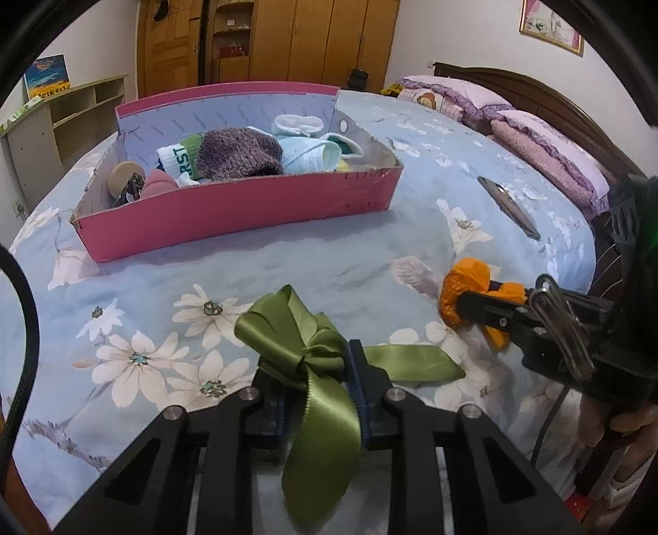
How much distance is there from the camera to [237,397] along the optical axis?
7.4 cm

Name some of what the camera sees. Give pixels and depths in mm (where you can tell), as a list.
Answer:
- pink cardboard box (247, 210): 172 mm
- green satin ribbon bow (296, 333)

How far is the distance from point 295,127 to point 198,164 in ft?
0.37

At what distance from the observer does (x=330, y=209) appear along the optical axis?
0.665ft

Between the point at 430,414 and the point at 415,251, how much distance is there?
157 millimetres

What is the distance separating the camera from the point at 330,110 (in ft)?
0.89

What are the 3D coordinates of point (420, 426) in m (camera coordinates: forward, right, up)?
(0.060, 0.030, -0.042)

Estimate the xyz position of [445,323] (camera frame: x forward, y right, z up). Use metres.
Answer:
(0.152, 0.085, -0.028)

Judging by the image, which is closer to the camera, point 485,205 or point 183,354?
point 183,354

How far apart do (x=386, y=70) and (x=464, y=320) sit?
133.73 inches

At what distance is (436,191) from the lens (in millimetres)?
270

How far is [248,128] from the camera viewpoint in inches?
6.89

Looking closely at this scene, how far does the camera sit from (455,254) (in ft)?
0.66

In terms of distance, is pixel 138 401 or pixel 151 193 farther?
pixel 151 193

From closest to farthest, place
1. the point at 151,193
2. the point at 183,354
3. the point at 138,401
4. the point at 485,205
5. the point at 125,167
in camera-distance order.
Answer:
the point at 138,401
the point at 183,354
the point at 151,193
the point at 125,167
the point at 485,205

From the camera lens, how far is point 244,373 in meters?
0.12

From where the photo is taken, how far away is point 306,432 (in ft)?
0.22
